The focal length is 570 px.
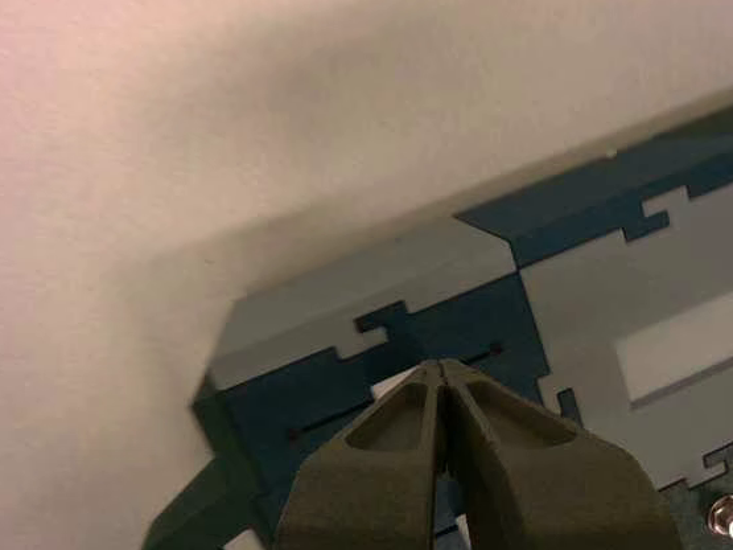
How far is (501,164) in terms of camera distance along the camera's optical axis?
256mm

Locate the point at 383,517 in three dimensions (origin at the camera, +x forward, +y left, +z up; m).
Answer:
(0.071, -0.002, -0.030)

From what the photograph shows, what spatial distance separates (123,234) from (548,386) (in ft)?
0.591

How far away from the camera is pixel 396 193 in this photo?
0.254 metres

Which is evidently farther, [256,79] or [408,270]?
[256,79]

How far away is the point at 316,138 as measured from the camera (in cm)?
24.6

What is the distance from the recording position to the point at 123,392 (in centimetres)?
25.8

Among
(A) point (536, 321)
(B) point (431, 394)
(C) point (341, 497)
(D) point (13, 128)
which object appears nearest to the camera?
(C) point (341, 497)

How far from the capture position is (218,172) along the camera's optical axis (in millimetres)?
245

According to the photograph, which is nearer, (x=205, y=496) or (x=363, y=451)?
(x=363, y=451)

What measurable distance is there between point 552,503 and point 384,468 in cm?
2.4

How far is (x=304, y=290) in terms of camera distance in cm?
21.4

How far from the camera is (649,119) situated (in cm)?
25.9

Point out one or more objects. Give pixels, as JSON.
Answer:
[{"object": "top slider", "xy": [390, 386]}]

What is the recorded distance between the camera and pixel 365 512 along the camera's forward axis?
0.072m

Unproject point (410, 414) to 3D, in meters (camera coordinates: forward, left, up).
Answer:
(0.103, -0.008, -0.025)

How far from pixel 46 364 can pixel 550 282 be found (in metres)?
0.211

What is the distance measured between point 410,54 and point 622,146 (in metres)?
0.108
